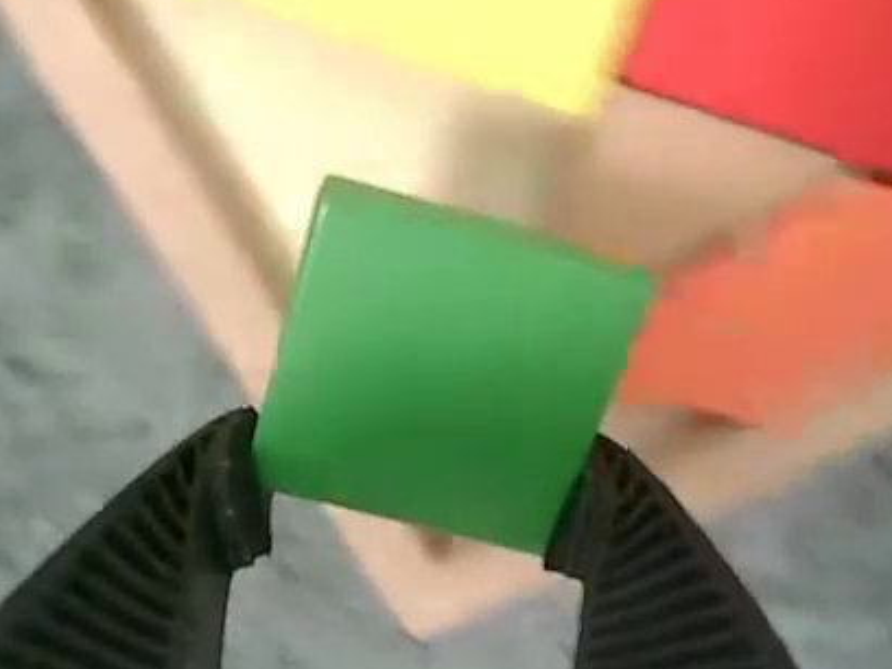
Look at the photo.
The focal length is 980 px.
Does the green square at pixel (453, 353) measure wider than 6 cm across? No
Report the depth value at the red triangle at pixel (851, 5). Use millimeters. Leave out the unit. 122
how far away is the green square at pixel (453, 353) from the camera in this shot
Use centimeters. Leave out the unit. 11
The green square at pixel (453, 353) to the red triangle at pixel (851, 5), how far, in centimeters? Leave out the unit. 7
